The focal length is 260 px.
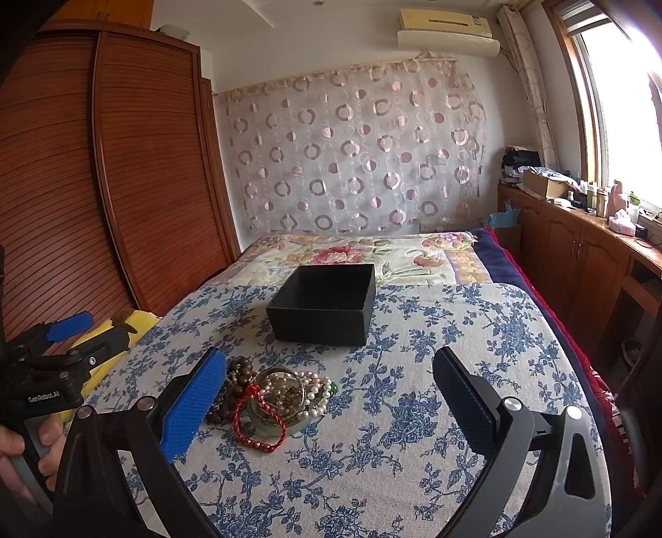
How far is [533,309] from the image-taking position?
301 mm

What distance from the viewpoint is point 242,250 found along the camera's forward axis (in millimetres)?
2516

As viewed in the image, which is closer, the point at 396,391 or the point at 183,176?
the point at 396,391

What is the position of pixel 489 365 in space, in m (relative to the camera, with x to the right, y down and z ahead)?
(0.186, 0.100, 0.242)

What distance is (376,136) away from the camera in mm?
1827

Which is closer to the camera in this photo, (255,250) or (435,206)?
(255,250)

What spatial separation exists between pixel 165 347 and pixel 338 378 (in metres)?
0.30

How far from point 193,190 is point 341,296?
1.15 meters

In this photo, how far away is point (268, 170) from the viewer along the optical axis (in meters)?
2.11

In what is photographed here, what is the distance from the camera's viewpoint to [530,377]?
0.678ft

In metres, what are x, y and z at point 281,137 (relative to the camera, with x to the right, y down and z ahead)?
(-0.421, -1.237, 1.954)

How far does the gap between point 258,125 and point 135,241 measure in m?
1.67

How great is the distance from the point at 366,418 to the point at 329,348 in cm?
11.7

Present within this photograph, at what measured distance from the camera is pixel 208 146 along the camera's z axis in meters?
1.21

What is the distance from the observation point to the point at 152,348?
35.3 cm

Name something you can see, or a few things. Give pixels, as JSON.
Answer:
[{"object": "red string bracelet", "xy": [259, 418]}, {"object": "pearl strand", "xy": [326, 391]}, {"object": "black box", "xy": [327, 304]}]

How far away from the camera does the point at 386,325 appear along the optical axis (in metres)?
0.34

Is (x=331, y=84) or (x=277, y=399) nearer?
(x=277, y=399)
